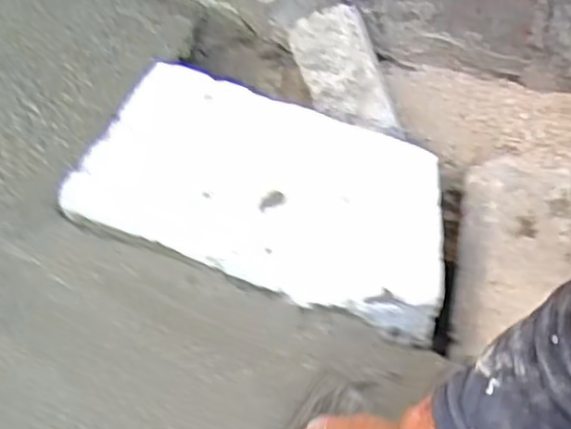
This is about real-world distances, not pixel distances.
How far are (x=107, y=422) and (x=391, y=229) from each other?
288 millimetres

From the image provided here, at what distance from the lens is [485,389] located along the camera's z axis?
0.40 m

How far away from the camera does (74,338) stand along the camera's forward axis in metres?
0.59

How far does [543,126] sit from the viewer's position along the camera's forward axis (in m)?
0.76

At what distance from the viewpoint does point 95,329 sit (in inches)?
23.57

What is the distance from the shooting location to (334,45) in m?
0.72

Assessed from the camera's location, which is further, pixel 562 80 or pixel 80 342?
pixel 562 80

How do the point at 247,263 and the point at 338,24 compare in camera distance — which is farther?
the point at 338,24

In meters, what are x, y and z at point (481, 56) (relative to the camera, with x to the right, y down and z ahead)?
(0.213, -0.172, 0.768)

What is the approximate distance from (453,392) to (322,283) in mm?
210

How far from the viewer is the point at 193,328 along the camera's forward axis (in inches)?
23.36

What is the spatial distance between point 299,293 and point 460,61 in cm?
34.7

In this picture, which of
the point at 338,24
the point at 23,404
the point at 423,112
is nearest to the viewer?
the point at 23,404

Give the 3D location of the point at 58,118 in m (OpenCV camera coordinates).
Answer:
(-0.248, -0.106, 0.766)

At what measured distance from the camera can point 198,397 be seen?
56.1 cm

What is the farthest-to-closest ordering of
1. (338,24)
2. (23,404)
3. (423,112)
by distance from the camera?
(423,112)
(338,24)
(23,404)

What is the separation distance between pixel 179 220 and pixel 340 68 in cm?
23.6

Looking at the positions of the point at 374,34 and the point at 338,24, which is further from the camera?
the point at 374,34

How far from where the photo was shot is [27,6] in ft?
2.85

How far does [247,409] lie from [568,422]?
259 millimetres

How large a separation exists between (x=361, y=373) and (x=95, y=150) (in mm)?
330

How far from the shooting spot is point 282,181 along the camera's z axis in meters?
0.66

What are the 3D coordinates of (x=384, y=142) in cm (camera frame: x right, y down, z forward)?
(9.5, -7.0, 68.4)
